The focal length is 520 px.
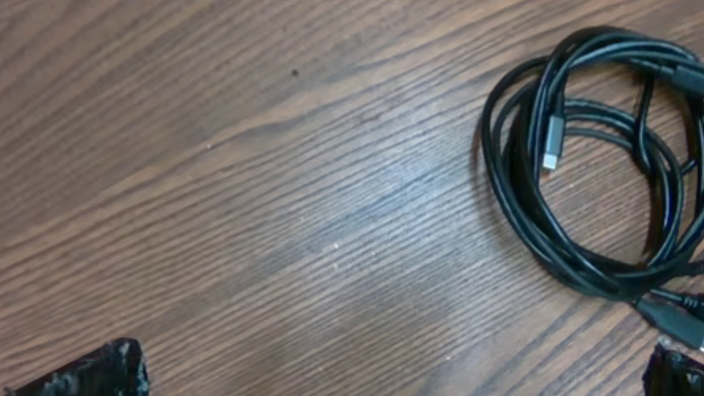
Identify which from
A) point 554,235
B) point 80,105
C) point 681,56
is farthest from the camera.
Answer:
point 80,105

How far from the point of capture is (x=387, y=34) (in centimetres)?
29.0

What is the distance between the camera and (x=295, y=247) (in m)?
0.272

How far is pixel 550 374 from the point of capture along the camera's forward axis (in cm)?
25.0

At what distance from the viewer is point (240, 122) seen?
0.288 meters

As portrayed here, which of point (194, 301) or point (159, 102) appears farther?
point (159, 102)

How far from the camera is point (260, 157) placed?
0.928 ft

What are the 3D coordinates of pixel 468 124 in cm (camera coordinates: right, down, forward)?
(6.4, -4.0, 27.7)

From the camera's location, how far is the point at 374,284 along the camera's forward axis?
26.5 centimetres

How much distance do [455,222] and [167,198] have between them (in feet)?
0.501

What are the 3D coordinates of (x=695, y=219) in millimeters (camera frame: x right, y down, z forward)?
(170, 11, 238)

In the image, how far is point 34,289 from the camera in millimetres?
280

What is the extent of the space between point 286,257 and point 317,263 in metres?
0.017

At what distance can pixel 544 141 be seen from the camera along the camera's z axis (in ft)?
0.850

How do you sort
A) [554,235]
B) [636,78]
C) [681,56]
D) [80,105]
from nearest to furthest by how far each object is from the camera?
[554,235]
[681,56]
[636,78]
[80,105]

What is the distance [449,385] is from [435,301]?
0.041 metres

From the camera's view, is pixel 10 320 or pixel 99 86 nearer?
pixel 10 320

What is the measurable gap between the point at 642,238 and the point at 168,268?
0.813ft

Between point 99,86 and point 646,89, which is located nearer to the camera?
point 646,89

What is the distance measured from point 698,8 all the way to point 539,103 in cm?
12.6

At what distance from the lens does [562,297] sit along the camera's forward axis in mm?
256

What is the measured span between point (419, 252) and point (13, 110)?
0.771 ft

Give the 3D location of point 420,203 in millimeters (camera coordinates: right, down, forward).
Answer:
(37, 3, 271)
